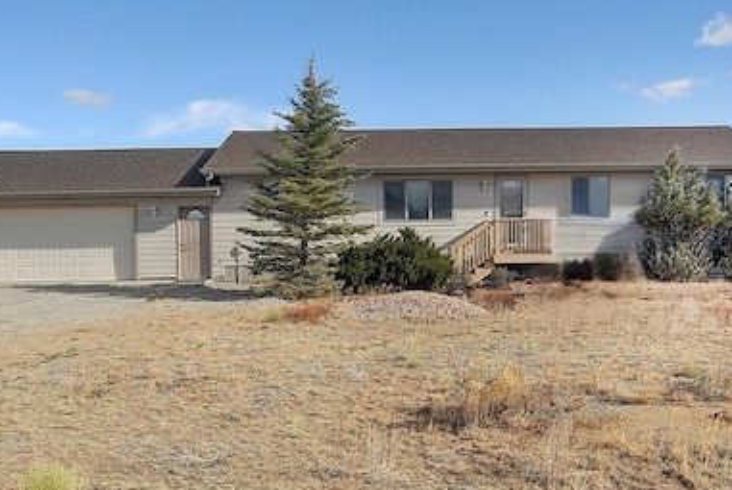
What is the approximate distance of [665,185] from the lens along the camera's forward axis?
1603 centimetres

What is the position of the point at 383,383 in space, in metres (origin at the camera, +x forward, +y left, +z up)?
(6.52, -0.17, -1.36)

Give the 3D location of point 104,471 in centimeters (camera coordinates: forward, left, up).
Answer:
(434, 171, -149)

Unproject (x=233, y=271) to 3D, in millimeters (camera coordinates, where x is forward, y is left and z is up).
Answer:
(18409, 3675, -748)

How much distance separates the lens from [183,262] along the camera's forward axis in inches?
746

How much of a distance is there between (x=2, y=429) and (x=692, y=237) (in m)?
15.4

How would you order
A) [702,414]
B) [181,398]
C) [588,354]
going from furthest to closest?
[588,354] > [181,398] > [702,414]

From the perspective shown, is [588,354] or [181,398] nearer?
[181,398]

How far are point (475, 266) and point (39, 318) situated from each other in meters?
9.47

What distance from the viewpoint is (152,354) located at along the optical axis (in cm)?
822

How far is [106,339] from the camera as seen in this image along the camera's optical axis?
9.60 meters

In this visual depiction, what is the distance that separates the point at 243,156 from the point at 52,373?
40.2 feet

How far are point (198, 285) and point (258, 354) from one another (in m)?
10.5

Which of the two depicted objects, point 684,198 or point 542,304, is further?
point 684,198

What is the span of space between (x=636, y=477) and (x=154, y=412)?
3900 mm

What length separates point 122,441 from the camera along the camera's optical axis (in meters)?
4.99

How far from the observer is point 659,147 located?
60.6 feet

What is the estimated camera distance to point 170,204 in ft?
62.0

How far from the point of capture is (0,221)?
19.2m

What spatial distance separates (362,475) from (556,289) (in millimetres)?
11175

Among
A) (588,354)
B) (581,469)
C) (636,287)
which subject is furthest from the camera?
(636,287)

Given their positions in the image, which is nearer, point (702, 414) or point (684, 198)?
point (702, 414)

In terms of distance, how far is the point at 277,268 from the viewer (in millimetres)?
14814
